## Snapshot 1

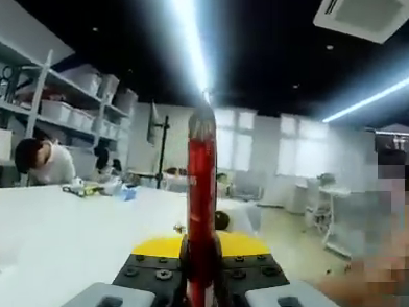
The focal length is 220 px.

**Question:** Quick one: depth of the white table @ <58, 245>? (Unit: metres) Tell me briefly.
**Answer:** 0.48 m or so.

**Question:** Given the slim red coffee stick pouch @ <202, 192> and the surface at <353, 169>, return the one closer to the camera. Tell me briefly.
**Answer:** The slim red coffee stick pouch @ <202, 192> is the nearer one.

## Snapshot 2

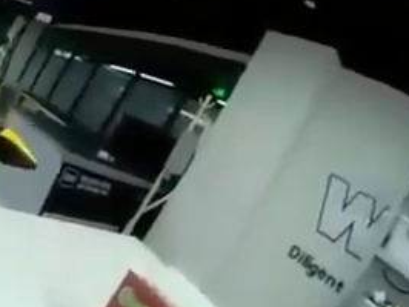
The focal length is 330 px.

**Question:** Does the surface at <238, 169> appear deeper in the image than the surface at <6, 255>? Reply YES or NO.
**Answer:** YES

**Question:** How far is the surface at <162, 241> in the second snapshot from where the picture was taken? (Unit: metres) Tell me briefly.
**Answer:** The camera is 2.64 m from the surface at <162, 241> in the second snapshot.

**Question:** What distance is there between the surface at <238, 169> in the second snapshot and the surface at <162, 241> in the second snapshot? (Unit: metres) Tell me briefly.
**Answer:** Around 0.88 m, point to point.

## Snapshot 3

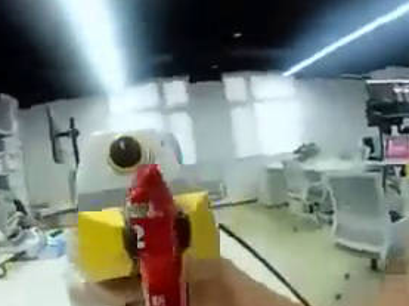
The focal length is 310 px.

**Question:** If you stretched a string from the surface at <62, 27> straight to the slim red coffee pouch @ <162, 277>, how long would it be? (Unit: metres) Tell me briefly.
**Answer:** 3.42 m or so.

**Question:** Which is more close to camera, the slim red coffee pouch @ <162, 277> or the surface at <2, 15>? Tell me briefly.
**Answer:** The slim red coffee pouch @ <162, 277> is closer.

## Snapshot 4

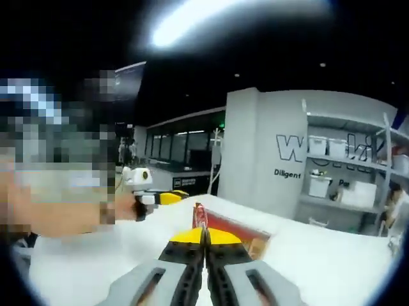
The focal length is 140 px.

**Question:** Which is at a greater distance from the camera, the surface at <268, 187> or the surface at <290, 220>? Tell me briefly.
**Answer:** The surface at <268, 187>, I'd say.

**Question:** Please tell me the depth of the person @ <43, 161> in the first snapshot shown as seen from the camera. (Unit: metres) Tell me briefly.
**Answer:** Close to 1.34 m.

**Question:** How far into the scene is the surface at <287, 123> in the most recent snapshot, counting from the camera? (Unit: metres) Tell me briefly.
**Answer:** Close to 1.97 m.

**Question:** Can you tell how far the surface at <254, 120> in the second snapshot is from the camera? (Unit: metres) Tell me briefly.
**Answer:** The depth is 2.61 m.

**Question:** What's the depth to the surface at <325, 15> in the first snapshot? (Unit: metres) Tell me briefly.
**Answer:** Approximately 1.50 m.

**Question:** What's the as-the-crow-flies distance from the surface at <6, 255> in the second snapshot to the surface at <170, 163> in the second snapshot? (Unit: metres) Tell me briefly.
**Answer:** Approximately 1.88 m.

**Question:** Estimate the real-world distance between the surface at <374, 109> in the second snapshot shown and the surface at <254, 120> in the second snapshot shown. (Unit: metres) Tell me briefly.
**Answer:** 1.01 m or so.

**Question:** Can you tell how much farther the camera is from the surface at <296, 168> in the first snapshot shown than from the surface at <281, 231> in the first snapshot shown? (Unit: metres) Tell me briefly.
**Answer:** My estimate is 1.62 m.

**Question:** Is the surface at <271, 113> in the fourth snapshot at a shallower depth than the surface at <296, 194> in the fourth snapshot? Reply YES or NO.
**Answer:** NO

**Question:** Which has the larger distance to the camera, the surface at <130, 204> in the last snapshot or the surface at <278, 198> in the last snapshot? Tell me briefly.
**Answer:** My answer is the surface at <278, 198> in the last snapshot.

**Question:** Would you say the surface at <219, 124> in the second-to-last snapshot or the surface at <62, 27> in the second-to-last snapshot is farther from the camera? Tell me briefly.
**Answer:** The surface at <219, 124> in the second-to-last snapshot is further.

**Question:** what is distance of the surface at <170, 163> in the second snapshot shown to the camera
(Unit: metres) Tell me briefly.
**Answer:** Around 2.38 m.

